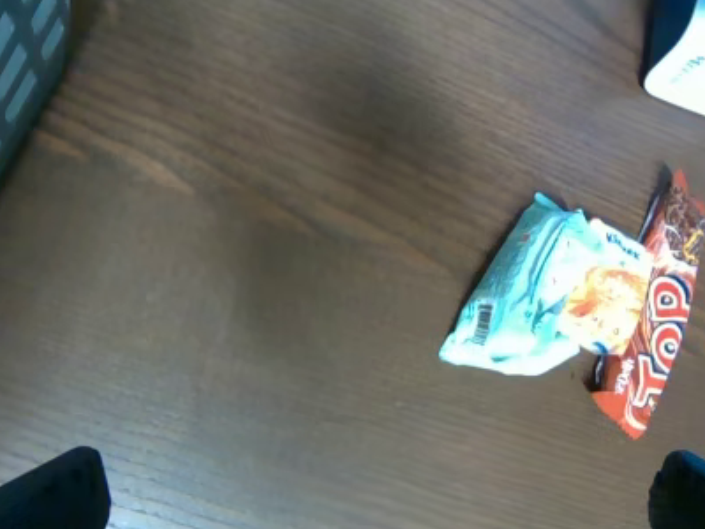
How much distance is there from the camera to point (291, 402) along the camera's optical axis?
32.5 cm

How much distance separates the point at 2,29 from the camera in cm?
23.6

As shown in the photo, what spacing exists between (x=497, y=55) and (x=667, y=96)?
13.5 centimetres

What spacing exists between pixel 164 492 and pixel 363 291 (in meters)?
0.155

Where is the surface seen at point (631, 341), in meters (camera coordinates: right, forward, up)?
(0.174, 0.346, -0.048)

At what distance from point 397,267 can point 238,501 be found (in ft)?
0.531

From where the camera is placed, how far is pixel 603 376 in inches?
13.94

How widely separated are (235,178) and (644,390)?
0.283 m

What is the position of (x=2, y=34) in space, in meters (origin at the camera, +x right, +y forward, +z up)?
(-0.141, 0.238, 0.093)

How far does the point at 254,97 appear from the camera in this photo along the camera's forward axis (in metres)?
0.360

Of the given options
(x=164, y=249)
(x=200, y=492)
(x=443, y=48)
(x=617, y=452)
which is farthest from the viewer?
(x=443, y=48)

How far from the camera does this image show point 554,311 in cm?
33.1

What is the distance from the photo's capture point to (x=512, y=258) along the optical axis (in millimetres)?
339

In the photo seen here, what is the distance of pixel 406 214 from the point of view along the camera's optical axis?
36.3 cm

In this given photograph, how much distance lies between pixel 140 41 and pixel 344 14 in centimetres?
13.1

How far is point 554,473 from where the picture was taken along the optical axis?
0.346 meters

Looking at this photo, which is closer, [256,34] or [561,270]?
[561,270]

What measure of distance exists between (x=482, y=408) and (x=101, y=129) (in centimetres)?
27.9

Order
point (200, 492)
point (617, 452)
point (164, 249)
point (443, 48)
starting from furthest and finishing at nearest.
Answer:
point (443, 48) → point (617, 452) → point (164, 249) → point (200, 492)

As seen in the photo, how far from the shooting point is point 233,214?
342mm

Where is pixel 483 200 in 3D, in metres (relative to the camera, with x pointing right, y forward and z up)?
(0.087, 0.376, 0.042)

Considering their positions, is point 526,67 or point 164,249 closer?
point 164,249

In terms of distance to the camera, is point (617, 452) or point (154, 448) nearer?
point (154, 448)
